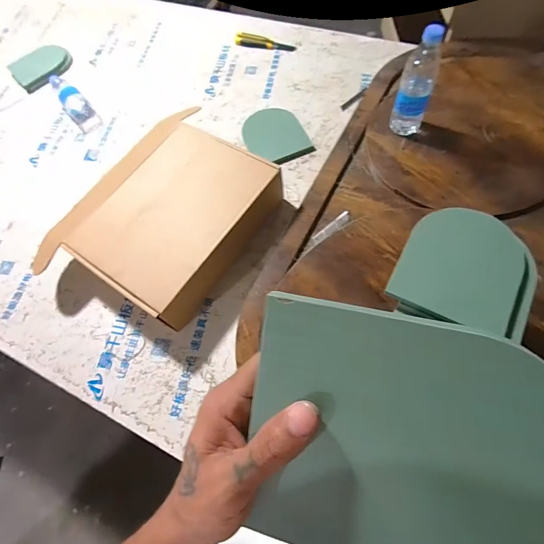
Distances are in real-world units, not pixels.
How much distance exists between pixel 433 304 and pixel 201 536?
38.2cm

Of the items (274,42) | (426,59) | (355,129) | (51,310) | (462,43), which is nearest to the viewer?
(426,59)

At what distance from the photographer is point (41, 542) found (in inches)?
51.01

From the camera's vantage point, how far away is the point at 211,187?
0.703 meters

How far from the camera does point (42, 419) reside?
146.4cm

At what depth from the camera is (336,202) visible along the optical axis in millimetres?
758

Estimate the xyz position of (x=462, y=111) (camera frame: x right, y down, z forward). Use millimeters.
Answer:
(457, -385, 827)

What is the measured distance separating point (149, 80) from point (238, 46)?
0.932 feet

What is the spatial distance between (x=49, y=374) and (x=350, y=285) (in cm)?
61.2

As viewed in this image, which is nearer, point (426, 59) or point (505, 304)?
point (505, 304)

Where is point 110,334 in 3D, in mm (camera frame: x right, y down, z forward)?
(-329, 127, 701)

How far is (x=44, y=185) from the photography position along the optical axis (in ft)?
2.918

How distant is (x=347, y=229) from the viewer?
71.6 cm

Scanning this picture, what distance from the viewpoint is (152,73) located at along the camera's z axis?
1037mm

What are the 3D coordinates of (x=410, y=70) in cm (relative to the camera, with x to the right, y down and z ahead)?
(27.5, -40.0, 68.1)

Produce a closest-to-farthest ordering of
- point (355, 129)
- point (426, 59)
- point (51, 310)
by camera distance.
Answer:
point (426, 59)
point (51, 310)
point (355, 129)

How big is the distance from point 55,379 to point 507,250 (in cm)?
80.3

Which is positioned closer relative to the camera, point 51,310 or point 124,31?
point 51,310

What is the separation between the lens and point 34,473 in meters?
1.379

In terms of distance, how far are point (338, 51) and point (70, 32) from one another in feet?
2.881

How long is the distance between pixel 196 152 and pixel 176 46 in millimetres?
567

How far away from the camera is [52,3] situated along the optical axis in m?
1.226

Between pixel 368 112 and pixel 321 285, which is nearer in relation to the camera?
pixel 321 285
